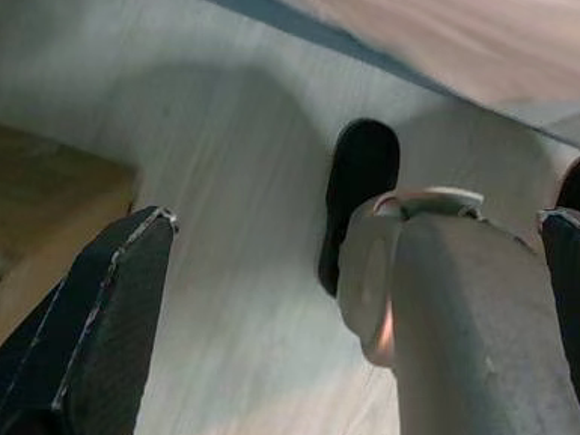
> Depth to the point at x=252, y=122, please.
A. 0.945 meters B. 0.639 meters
B
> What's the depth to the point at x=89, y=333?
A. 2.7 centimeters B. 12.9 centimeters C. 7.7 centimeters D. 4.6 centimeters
C
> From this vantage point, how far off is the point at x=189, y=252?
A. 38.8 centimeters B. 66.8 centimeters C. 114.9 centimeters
B
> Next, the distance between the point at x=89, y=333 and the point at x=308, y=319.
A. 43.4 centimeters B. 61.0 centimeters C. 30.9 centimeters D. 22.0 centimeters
B
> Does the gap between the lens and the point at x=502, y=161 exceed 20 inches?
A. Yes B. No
A
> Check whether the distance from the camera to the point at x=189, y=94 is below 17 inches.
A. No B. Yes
A
